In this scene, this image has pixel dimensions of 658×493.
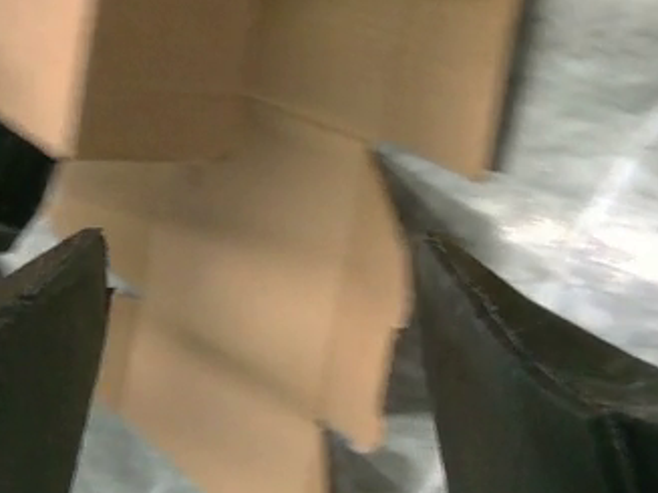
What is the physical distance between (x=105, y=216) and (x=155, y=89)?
0.181m

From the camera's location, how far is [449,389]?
12.6cm

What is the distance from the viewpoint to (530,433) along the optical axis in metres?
0.085

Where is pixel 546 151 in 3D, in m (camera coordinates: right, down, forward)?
(0.056, -0.025, 0.205)

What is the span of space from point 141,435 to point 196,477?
0.037 meters

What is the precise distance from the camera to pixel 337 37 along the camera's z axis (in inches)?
9.44

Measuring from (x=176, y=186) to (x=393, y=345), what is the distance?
11.4 centimetres

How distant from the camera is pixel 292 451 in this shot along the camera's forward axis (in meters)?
0.291

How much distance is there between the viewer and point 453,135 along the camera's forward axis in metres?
0.221

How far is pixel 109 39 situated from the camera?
0.160 metres

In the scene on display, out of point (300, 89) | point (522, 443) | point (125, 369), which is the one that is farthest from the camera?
point (125, 369)

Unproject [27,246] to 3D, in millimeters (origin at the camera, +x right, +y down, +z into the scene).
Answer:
(-152, 0, 393)

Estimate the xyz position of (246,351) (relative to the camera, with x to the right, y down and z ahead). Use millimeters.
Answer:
(-31, 38, 298)

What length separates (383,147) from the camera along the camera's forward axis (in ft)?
0.782

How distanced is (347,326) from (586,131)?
0.101 m

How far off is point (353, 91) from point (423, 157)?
0.103ft

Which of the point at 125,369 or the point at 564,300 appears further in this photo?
the point at 125,369

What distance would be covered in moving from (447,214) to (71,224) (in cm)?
20.3

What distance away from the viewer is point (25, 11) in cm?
16.7

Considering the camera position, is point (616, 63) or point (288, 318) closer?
point (616, 63)

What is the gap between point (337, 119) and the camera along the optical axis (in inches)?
9.72

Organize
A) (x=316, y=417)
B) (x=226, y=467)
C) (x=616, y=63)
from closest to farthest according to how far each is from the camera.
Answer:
(x=616, y=63), (x=316, y=417), (x=226, y=467)

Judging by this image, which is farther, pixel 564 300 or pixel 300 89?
pixel 300 89
